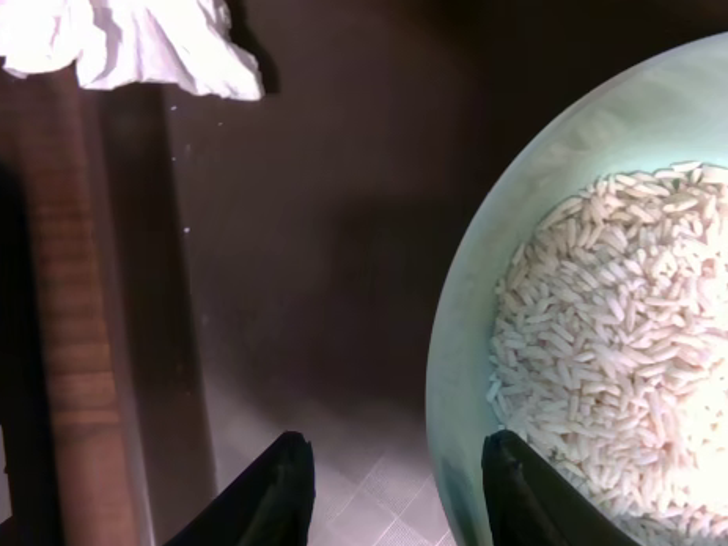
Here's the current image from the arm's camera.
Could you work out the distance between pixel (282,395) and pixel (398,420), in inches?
about 1.2 inches
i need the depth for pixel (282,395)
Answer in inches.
about 5.4 inches
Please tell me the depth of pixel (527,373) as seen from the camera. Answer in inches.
about 4.8 inches
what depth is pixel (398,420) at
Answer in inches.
about 5.2 inches
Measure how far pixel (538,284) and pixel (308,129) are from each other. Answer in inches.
about 2.8 inches
